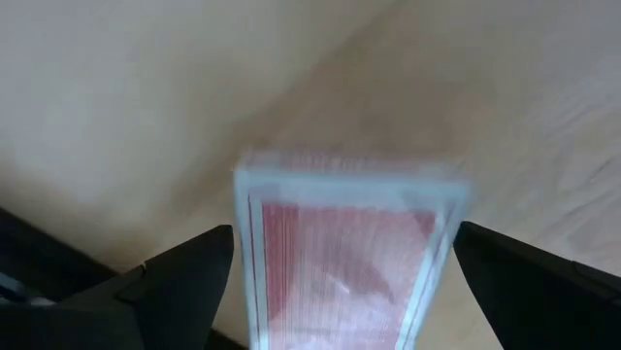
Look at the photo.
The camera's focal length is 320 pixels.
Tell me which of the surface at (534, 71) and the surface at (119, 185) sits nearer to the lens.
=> the surface at (534, 71)
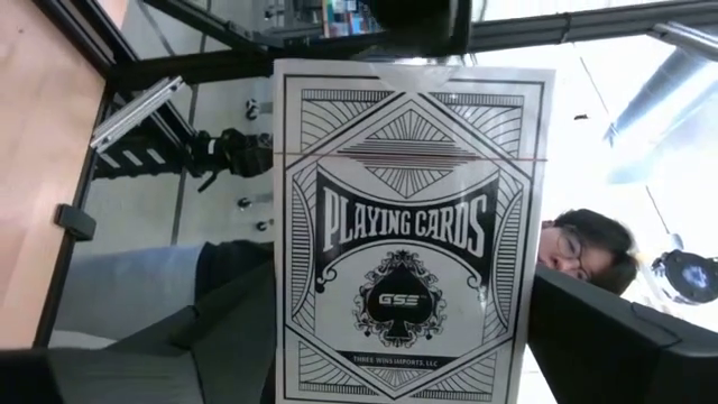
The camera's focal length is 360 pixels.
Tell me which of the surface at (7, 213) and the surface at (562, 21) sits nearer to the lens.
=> the surface at (7, 213)
